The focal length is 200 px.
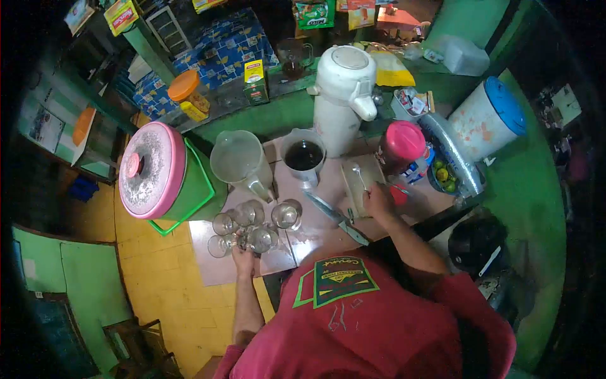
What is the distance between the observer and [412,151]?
0.50 m

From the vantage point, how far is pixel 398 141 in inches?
19.94

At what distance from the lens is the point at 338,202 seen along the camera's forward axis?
723 mm

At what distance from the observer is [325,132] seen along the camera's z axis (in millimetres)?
574

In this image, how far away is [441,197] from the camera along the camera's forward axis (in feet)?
2.24

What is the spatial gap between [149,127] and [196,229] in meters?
0.45

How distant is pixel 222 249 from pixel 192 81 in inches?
21.53

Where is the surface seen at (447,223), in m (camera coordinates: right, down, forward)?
(1.094, 0.258, 1.246)

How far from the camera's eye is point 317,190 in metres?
0.72

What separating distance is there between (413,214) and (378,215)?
348 millimetres

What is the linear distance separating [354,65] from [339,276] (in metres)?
0.41

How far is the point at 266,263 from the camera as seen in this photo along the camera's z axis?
647 millimetres

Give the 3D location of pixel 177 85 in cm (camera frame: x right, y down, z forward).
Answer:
(-34.9, -27.8, 37.1)

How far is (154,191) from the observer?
13.46 inches

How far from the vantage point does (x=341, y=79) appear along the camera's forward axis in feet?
1.11

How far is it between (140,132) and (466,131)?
108.6 centimetres

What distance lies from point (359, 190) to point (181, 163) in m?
0.52

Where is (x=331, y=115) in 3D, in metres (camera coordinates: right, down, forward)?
(0.058, -0.197, 0.486)
